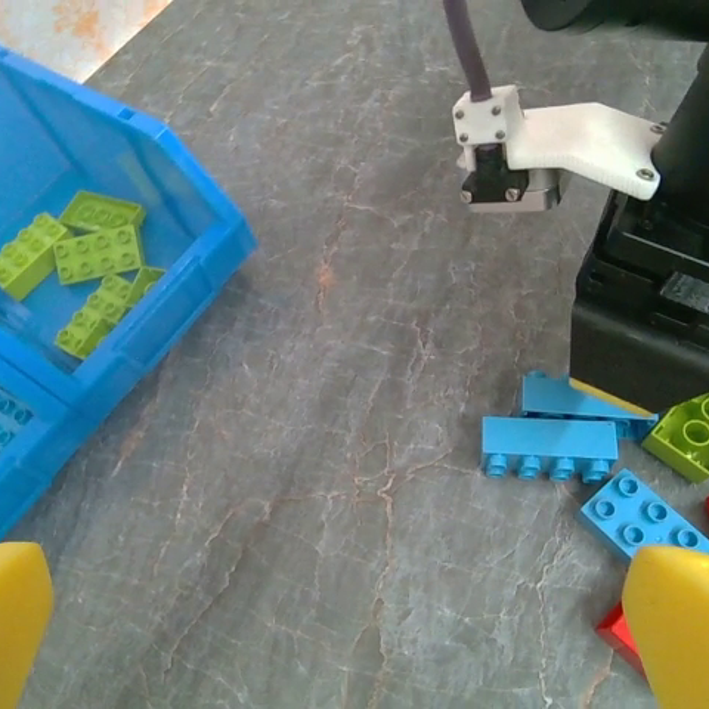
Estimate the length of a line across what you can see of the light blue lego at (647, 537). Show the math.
Actual size ≈ 3.3 cm
Edge pixels: (627, 561), (672, 509)
Apparent size = √((672 - 627)² + (561 - 509)²) = 69 px
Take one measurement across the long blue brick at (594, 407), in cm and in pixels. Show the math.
Actual size ≈ 6.8 cm
Edge pixels: (522, 391), (656, 421)
Apparent size = √((656 - 522)² + (421 - 391)²) = 137 px
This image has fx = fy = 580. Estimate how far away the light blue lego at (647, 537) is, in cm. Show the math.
Distance = focal length × actual size / apparent size = 580 × 3.3 / 69 = 27.7 cm
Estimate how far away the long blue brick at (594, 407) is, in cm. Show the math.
Distance = focal length × actual size / apparent size = 580 × 6.8 / 137 = 28.8 cm
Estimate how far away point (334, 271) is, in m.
0.395
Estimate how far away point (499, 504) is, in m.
0.307
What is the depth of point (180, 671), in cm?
30.1
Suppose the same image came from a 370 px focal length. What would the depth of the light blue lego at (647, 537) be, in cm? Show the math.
Distance = focal length × actual size / apparent size = 370 × 3.3 / 69 = 17.7 cm
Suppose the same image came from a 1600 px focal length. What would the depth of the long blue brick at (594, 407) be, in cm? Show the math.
Distance = focal length × actual size / apparent size = 1600 × 6.8 / 137 = 79.4 cm
